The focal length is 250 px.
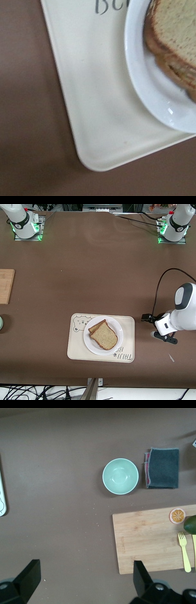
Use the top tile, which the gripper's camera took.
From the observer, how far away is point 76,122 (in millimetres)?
290

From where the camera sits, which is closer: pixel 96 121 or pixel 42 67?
pixel 42 67

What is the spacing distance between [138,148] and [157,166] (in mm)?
43

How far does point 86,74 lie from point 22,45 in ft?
0.261

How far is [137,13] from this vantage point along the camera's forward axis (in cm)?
27.8

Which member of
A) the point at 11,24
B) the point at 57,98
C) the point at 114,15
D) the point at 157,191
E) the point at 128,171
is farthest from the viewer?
the point at 157,191

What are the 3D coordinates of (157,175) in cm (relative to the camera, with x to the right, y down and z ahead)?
(8.0, 10.5, 34.6)

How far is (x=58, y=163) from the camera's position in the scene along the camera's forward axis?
0.937 feet

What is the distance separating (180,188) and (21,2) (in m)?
0.319

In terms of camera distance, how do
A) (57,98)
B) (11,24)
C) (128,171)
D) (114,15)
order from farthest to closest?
(128,171) > (114,15) > (57,98) > (11,24)

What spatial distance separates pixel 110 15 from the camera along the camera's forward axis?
29.6cm

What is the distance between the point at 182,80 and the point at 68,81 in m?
0.138

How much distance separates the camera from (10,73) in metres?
0.254

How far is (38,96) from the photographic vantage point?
0.882ft

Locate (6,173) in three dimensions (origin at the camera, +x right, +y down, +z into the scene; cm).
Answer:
(-10.2, 8.3, 26.1)

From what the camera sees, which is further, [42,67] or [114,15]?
[114,15]

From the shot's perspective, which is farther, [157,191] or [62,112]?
[157,191]

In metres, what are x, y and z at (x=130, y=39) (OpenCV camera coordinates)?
(0.033, -0.061, 0.272)

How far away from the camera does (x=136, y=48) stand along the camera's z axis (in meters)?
0.284

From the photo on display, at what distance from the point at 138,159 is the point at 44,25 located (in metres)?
0.204

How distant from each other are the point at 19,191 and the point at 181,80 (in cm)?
23.2

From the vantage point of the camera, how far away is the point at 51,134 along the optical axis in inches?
10.98

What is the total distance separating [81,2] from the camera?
0.918 feet
